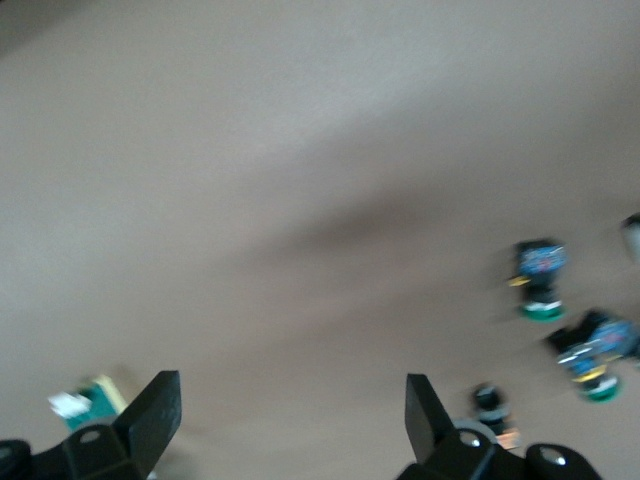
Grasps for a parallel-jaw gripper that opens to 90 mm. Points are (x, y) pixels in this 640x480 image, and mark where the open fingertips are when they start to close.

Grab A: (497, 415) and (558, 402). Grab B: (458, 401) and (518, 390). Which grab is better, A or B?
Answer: B

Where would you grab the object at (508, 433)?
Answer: [[465, 412], [514, 406]]

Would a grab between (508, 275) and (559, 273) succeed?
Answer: Yes

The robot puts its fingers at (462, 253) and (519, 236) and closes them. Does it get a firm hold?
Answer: No

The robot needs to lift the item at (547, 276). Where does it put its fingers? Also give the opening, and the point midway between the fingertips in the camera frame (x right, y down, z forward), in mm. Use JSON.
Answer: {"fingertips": [[511, 281], [559, 277]], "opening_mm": 47, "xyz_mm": [222, 40, 400]}

